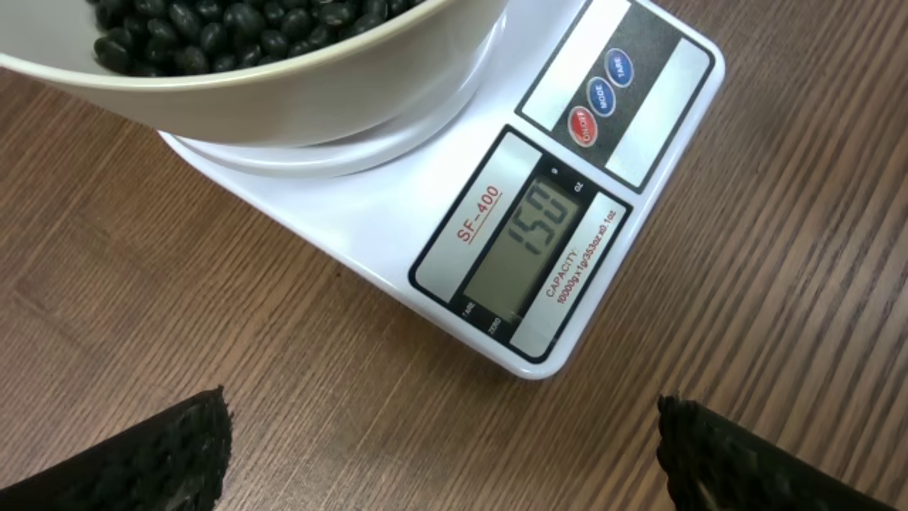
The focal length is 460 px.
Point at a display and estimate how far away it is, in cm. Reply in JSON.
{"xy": [508, 270], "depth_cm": 16.0}
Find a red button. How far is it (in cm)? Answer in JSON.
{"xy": [582, 122], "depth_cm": 17.1}
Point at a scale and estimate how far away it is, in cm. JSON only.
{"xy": [487, 220], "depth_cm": 16.2}
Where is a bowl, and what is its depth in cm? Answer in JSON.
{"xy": [307, 100], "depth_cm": 9.6}
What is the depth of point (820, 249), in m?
0.183
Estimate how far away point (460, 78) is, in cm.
15.2
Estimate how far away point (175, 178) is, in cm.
18.8
